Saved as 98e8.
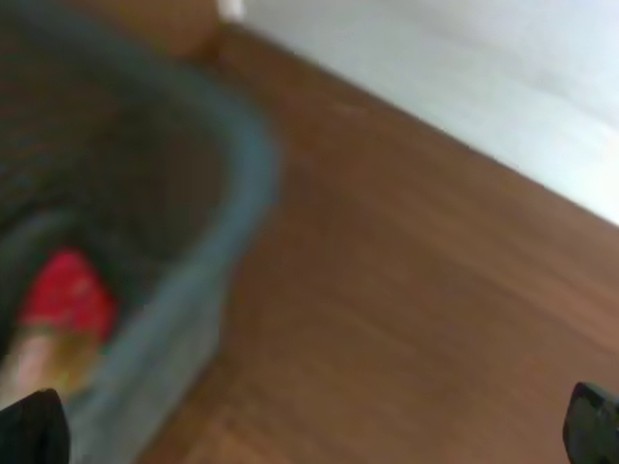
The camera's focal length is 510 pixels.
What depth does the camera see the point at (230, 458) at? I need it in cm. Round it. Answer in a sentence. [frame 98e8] The point at (230, 458) is at a depth of 44cm.
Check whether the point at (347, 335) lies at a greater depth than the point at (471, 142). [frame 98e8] No
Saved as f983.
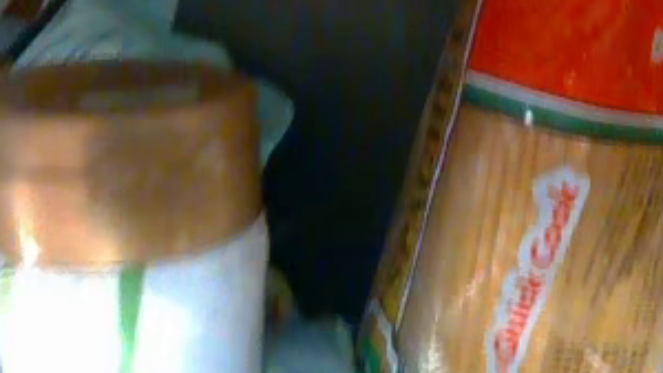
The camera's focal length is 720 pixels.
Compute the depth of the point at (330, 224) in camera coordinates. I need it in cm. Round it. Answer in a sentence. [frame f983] The range from the camera to the point at (330, 224) is 21cm.
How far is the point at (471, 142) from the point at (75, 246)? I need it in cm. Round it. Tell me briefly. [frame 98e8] Straight-line distance, the point at (471, 142) to the point at (75, 246): 47cm.
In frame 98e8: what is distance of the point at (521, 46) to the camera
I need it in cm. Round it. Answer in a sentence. Measured from the camera, the point at (521, 46) is 50cm away.
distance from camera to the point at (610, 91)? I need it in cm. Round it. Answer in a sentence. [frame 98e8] As far as I can tell, the point at (610, 91) is 48cm from the camera.
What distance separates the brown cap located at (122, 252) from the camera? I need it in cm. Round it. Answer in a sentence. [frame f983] As far as I can tell, the brown cap located at (122, 252) is 13cm from the camera.
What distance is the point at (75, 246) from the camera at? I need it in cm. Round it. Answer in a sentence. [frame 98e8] The camera is separated from the point at (75, 246) by 50cm.
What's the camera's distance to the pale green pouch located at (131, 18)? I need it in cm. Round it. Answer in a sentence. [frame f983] Measured from the camera, the pale green pouch located at (131, 18) is 19cm away.
